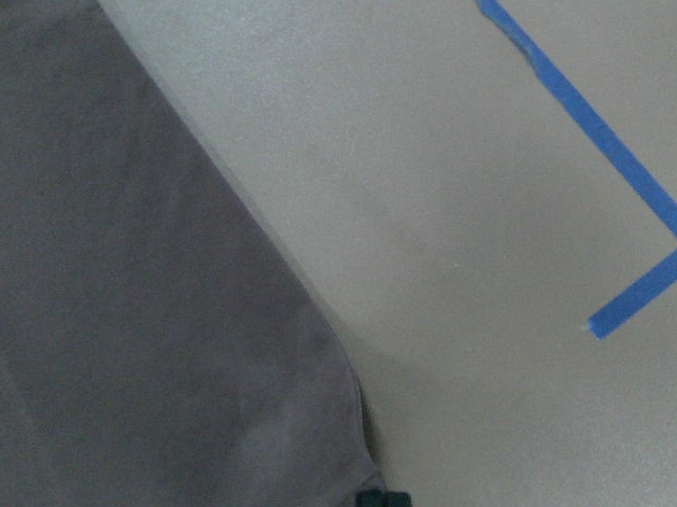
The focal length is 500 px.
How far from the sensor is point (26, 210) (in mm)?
231

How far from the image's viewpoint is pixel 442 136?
22.7 centimetres

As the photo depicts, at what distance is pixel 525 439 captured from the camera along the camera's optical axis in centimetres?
20.6

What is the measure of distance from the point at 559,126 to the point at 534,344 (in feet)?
0.325

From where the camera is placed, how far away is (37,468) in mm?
213

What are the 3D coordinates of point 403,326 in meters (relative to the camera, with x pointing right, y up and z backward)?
(0.028, -0.032, -0.215)

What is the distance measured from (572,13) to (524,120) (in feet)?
0.191

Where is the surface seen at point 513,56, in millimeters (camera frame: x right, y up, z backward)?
(82, 92, -231)

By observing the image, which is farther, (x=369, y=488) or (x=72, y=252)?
(x=72, y=252)

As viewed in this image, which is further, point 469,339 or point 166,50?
point 166,50

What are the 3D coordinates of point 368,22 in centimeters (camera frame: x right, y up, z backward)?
(1.4, 11.0, -23.7)

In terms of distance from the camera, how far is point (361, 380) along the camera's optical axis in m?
0.213

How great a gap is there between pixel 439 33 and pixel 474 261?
10.9 centimetres

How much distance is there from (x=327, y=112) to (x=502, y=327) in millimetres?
124

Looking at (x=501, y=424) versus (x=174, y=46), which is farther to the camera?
(x=174, y=46)

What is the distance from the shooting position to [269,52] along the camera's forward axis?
237mm

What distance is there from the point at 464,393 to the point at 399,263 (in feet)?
0.201

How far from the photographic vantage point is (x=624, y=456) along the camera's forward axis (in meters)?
0.203

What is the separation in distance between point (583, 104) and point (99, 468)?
0.267 meters

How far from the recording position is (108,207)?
0.230m

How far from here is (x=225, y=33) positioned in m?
0.240
